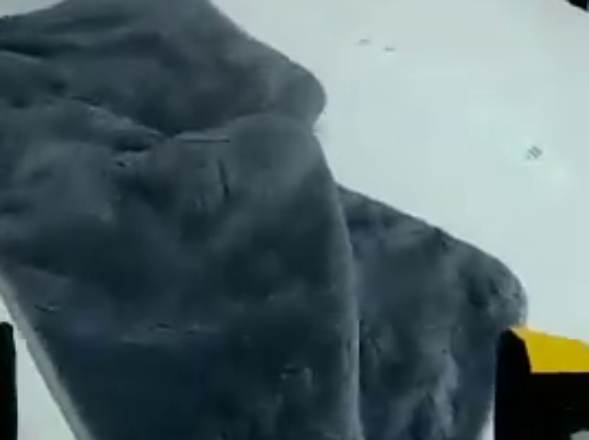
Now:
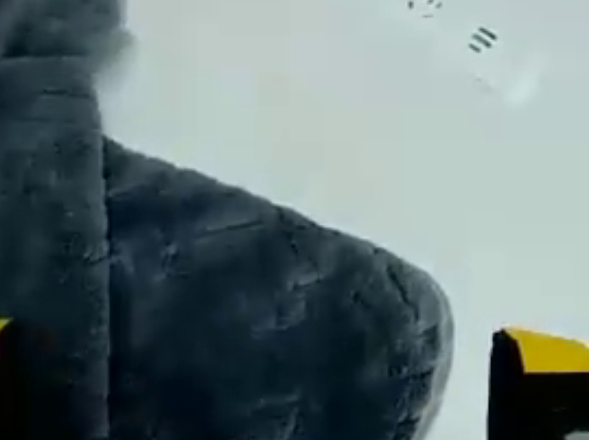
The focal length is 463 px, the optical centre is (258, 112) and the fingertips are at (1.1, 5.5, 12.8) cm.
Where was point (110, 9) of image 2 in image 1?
[318, 94]
